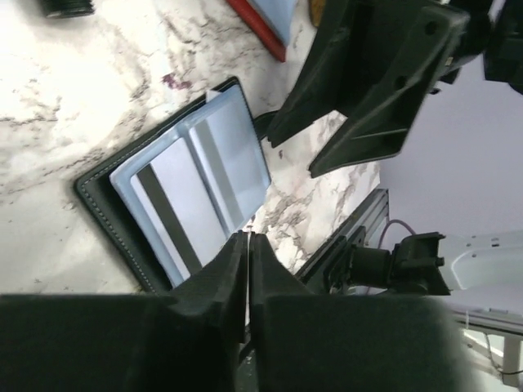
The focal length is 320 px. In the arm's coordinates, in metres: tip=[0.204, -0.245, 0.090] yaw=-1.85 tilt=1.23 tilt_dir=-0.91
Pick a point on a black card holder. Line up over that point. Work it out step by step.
Black card holder: pixel (93, 187)
Where the gripper would land: (156, 233)
Offset right in the picture ≈ -0.032 m
Offset up in the picture ≈ 0.025 m
Picture right, in the arm's axes = (cos(yaw), sin(yaw)) = (cos(-1.85), sin(-1.85)) = (-0.276, -0.961)
Picture up, in the arm's axes = (-sin(yaw), cos(yaw)) = (0.961, -0.276)
Move = offset right × picture right + offset up × picture up = -0.032 × (-0.276, -0.961) + 0.025 × (0.961, -0.276) = (0.033, 0.024) m
New position = tip + move = (0.204, -0.245) + (0.033, 0.024) = (0.237, -0.221) m
Distance to move = √(0.033² + 0.024²) = 0.041 m
Lined up to begin with (within 0.02 m)? 0.041 ≥ 0.02, so no
